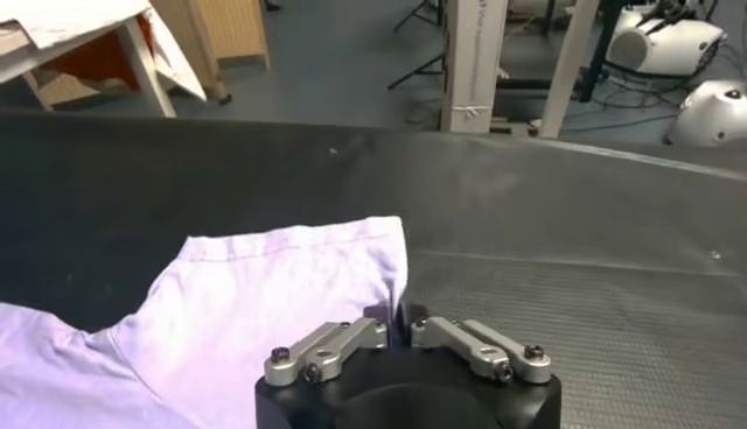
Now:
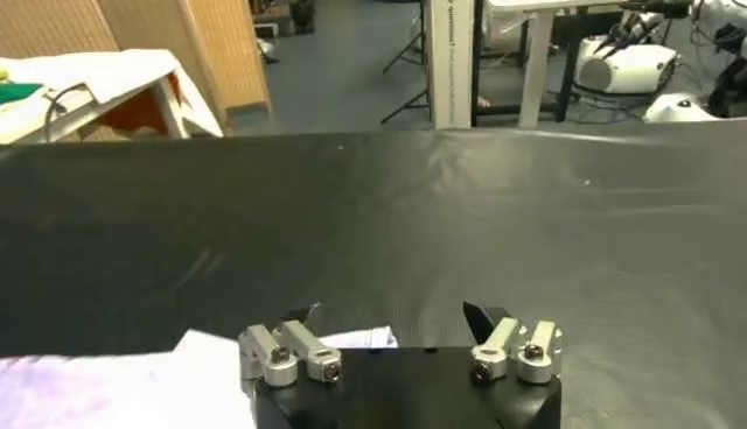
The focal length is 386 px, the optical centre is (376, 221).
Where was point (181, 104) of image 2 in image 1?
[154, 54]
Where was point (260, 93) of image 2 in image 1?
[258, 45]
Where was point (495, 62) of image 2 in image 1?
[518, 27]
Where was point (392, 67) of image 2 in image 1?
[404, 25]
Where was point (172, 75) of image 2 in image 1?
[141, 17]
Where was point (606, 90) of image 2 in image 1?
[638, 69]
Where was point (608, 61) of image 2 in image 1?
[649, 36]
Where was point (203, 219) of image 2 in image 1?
[114, 264]
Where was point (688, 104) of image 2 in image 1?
[737, 95]
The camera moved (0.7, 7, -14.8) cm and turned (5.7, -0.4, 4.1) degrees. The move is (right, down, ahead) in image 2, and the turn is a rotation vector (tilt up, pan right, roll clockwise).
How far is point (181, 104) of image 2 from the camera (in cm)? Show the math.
Same point in image 1: (154, 54)
Lens distortion: small
Corrected for the turn = (154, 54) rotated by (-5.7, 0.4, -4.1) degrees = (156, 114)
Shift in x = 156 − 181 = -25 px
Pixels from centre = 156 − 376 = -220 px
Depth = (focal length × move right − pixels from centre × move ahead) ÷ shift = (386 × 0.7 − (-220) × (-14.8)) ÷ (-25) = (270.2 − 3256) ÷ (-25) = -2985.8 ÷ (-25) = 119.4 cm
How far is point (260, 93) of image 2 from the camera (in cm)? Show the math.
Same point in image 1: (258, 45)
Lens distortion: small
Corrected for the turn = (258, 45) rotated by (-5.7, 0.4, -4.1) degrees = (255, 98)
Shift in x = 255 − 260 = -5 px, too small to triangulate
Depth ≈ 257.9 cm
